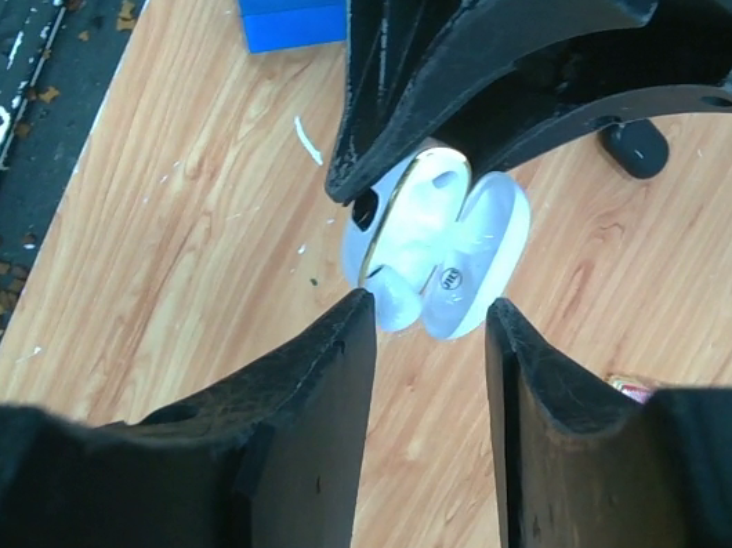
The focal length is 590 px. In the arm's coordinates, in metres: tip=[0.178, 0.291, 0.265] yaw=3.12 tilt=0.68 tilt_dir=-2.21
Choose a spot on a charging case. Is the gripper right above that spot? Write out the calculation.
Charging case: at (435, 231)
Going straight down, the gripper lands at: (392, 268)
Offset right in the picture: about 0.014 m
Offset up in the picture: about 0.010 m
Picture right, in the arm's axes = (cos(yaw), sin(yaw)) = (cos(3.12), sin(3.12)) = (-1.000, 0.022)
Picture up, in the arm's axes = (-sin(yaw), cos(yaw)) = (-0.022, -1.000)
Move = offset right * picture right + offset up * picture up = 0.014 * (-1.000, 0.022) + 0.010 * (-0.022, -1.000) = (-0.014, -0.010) m
Target = tip + move = (0.178, 0.291) + (-0.014, -0.010) = (0.164, 0.281) m
Distance to move = sqrt((-0.014)^2 + (-0.010)^2) = 0.017 m
Lined up (within 0.02 m)? 0.017 < 0.02, so yes
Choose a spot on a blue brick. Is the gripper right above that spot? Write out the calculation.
Blue brick: at (293, 13)
Going straight down, the gripper lands at: (392, 268)
Offset right in the picture: about 0.013 m (as if seen from straight overhead; perspective puts the point's pixel left of the landing spot)
Offset up in the picture: about 0.074 m
Picture right, in the arm's axes = (cos(yaw), sin(yaw)) = (cos(3.12), sin(3.12)) = (-1.000, 0.022)
Picture up, in the arm's axes = (-sin(yaw), cos(yaw)) = (-0.022, -1.000)
Move = offset right * picture right + offset up * picture up = 0.013 * (-1.000, 0.022) + 0.074 * (-0.022, -1.000) = (-0.015, -0.074) m
Target = tip + move = (0.178, 0.291) + (-0.015, -0.074) = (0.163, 0.217) m
Distance to move = sqrt((-0.015)^2 + (-0.074)^2) = 0.076 m
Lined up (within 0.02 m)? 0.076 >= 0.02, so no
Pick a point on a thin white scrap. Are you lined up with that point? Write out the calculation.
Thin white scrap: at (305, 141)
Going straight down, the gripper lands at: (392, 268)
Offset right in the picture: about 0.020 m (as if seen from straight overhead; perspective puts the point's pixel left of the landing spot)
Offset up in the picture: about -0.001 m
Picture right, in the arm's axes = (cos(yaw), sin(yaw)) = (cos(3.12), sin(3.12)) = (-1.000, 0.022)
Picture up, in the arm's axes = (-sin(yaw), cos(yaw)) = (-0.022, -1.000)
Move = offset right * picture right + offset up * picture up = 0.020 * (-1.000, 0.022) + (-0.001) * (-0.022, -1.000) = (-0.020, 0.001) m
Target = tip + move = (0.178, 0.291) + (-0.020, 0.001) = (0.158, 0.292) m
Distance to move = sqrt((-0.020)^2 + 0.001^2) = 0.02002 m
Lined up (within 0.02 m)? 0.02002 >= 0.02, so no
